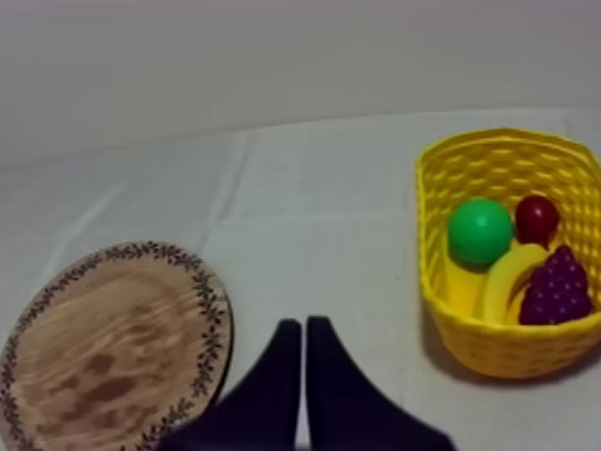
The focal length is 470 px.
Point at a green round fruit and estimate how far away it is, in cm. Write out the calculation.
Position in the image: (480, 230)
Opposite edges: (452, 258), (504, 206)
Size in the image = sqrt((504 - 452)**2 + (258 - 206)**2) = 74 px
Physical size ~ 6.9 cm
Distance from the camera = focal length * physical size / size in the image = 470 * 6.9 / 74 = 43.8 cm
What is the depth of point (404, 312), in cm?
42.1
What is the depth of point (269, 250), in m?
0.507
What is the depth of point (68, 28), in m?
0.588
